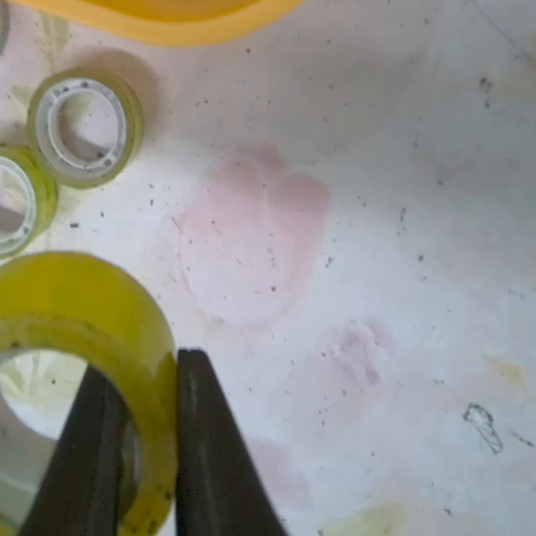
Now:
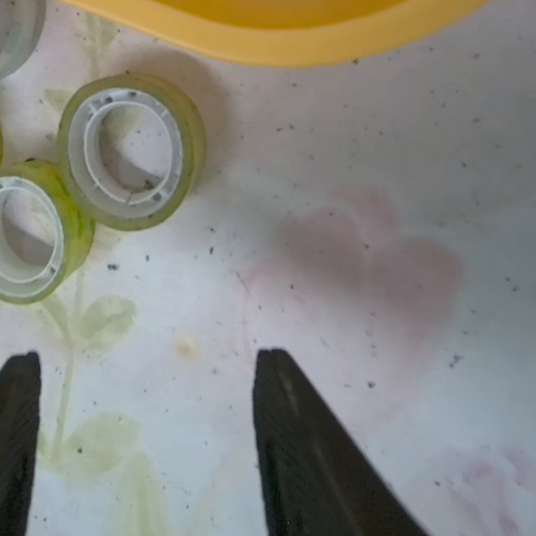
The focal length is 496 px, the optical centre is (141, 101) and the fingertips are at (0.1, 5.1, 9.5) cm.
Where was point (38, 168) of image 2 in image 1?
[10, 149]
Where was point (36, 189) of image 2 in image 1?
[10, 164]
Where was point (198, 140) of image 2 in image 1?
[138, 117]
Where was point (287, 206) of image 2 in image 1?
[206, 161]
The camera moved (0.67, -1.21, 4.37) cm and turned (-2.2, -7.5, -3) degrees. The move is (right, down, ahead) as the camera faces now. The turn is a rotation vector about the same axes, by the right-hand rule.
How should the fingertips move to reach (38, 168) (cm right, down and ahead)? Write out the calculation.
Match in image 1: (10, 149)
Lens distortion: small
Without the rotation = (10, 149) rotated by (2.2, 7.5, 3) degrees = (76, 124)
Parallax in y = 124 - 168 = -44 px
Pixels from centre = 124 - 101 = 23 px
Depth = (focal length * move down - pixels from centre * move ahead) / parallax = (496 * (-1.21) - 23 * 4.37) / (-44) = (-600.16 - 100.51) / (-44) = -700.67 / (-44) = 15.9 cm
Right of the camera = (x - centre x) * depth / focal length = (38 - 141) * 15.9 / 496 = -3.3 cm
Down from the camera = (y - centre y) * depth / focal length = (168 - 101) * 15.9 / 496 = 2.1 cm
From the fingertips = (right, down, depth) - fingertips = (-3.3, 2.1, 15.9) - (0.1, 5.1, 9.5) = (-3.4, -3.0, 6.4) cm
Between the fingers? no
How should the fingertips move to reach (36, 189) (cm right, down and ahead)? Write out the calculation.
Match in image 1: (10, 164)
Lens distortion: small
Without the rotation = (10, 164) rotated by (2.2, 7.5, 3) degrees = (75, 138)
Parallax in y = 138 - 189 = -51 px
Pixels from centre = 138 - 101 = 37 px
Depth = (focal length * move down - pixels from centre * move ahead) / parallax = (496 * (-1.21) - 37 * 4.37) / (-51) = (-600.16 - 161.69) / (-51) = -761.85 / (-51) = 14.9 cm
Right of the camera ~ -3.2 cm
Down from the camera ~ 2.5 cm
From the fingertips = (right, down, depth) - fingertips = (-3.2, 2.5, 14.9) - (0.1, 5.1, 9.5) = (-3.3, -2.6, 5.4) cm
Between the fingers? no
